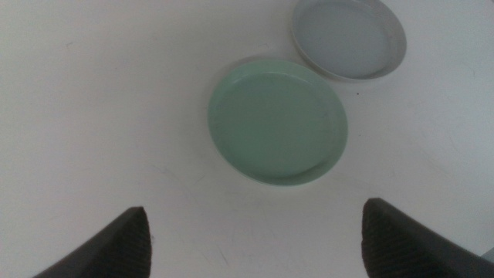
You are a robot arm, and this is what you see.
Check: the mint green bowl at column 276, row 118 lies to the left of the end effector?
nope
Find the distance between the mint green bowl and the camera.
18.3 inches
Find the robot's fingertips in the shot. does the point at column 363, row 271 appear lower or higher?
lower
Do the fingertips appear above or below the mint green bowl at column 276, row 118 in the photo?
below
